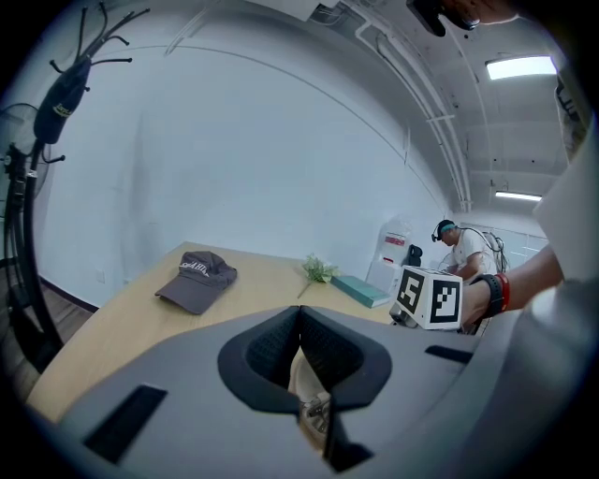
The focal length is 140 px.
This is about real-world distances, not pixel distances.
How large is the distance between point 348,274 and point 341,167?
3.502 ft

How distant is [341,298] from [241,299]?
1.298 feet

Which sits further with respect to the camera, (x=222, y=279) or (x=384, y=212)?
(x=384, y=212)

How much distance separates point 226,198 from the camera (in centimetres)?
84.2

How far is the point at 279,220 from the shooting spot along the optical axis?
1017 mm

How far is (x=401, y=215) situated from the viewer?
1.443m

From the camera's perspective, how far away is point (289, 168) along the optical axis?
986 millimetres

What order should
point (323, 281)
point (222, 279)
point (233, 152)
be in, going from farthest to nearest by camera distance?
1. point (233, 152)
2. point (323, 281)
3. point (222, 279)

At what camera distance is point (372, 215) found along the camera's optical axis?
144.9 centimetres

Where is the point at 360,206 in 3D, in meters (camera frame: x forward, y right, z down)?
(1.348, 0.617, -0.315)

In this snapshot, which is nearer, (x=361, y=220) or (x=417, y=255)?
(x=361, y=220)

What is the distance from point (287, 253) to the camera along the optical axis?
1.089 m

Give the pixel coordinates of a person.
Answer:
(465, 254)

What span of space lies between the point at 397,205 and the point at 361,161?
32.91 inches

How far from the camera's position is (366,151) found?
1283 millimetres

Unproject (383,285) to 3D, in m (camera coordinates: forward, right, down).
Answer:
(1.406, 0.934, 0.543)

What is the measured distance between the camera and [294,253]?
1.114m

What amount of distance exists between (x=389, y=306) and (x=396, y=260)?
107.6 centimetres
